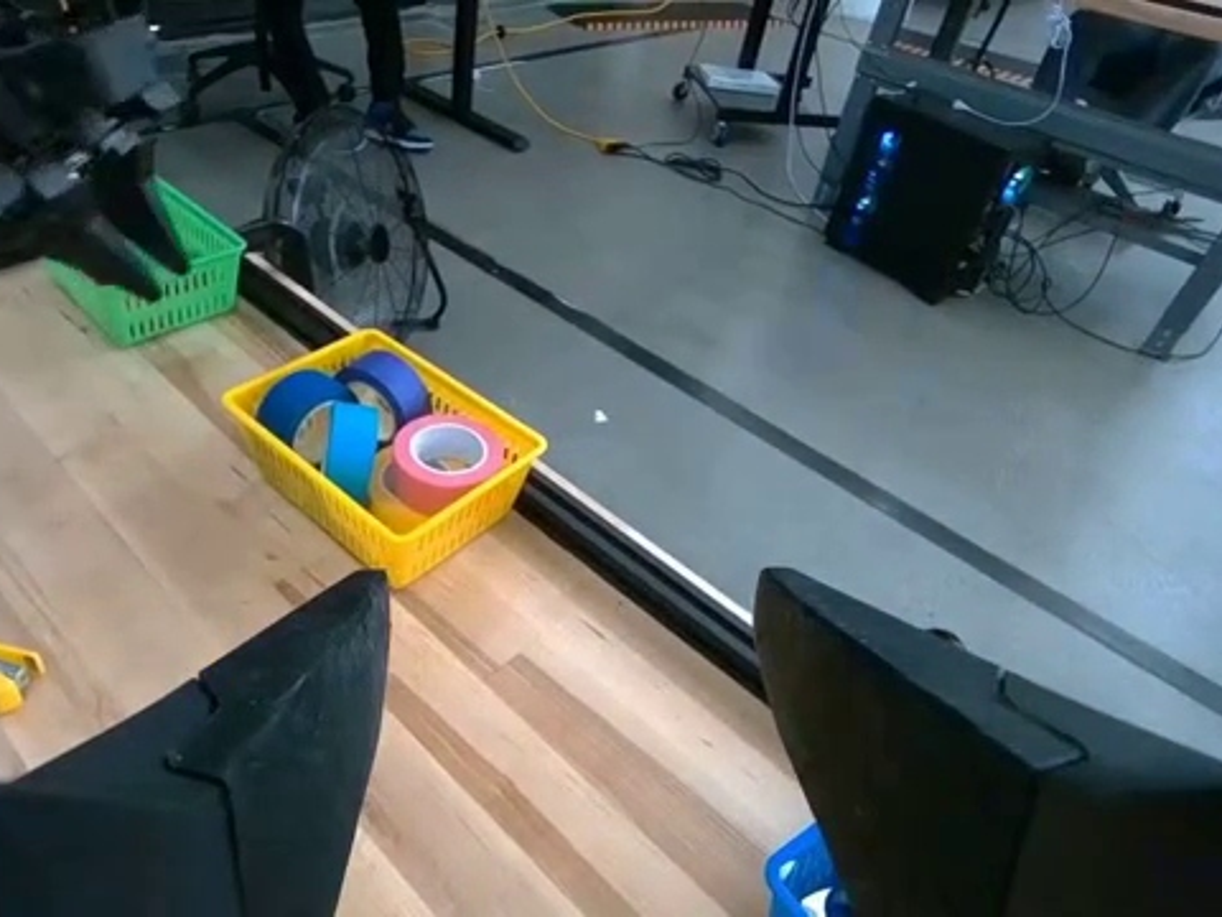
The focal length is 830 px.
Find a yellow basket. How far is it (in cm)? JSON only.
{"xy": [365, 533], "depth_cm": 42.0}
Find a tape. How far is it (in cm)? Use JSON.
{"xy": [449, 447], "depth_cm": 46.1}
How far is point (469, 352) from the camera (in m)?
2.142
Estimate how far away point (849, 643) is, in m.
0.083
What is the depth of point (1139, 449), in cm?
211.6
